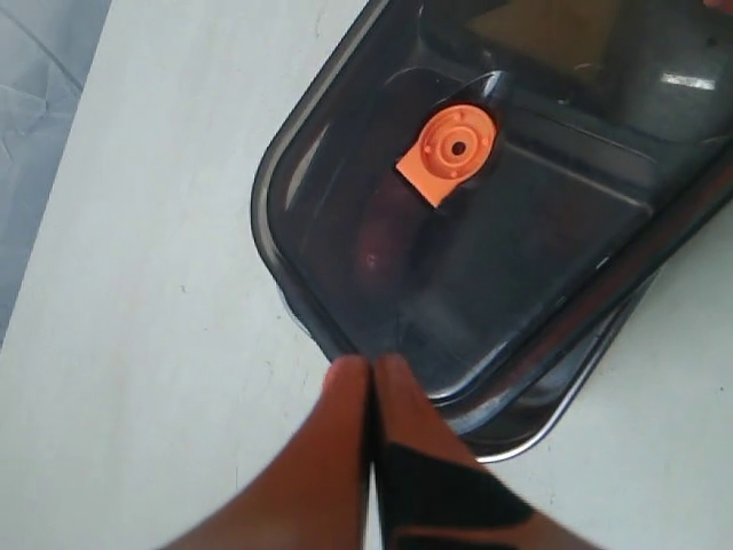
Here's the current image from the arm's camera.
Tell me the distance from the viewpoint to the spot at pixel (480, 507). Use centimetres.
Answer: The spot at pixel (480, 507) has a depth from the camera of 7 centimetres.
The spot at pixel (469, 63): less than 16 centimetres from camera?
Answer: no
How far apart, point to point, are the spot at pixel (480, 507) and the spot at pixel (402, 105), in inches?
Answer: The direct distance between the spot at pixel (480, 507) and the spot at pixel (402, 105) works out to 8 inches.
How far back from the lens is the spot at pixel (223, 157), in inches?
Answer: The depth of the spot at pixel (223, 157) is 15 inches.
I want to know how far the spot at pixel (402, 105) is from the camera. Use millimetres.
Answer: From where the picture was taken, the spot at pixel (402, 105) is about 254 millimetres away.
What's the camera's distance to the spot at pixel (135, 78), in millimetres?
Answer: The range from the camera to the spot at pixel (135, 78) is 474 millimetres.
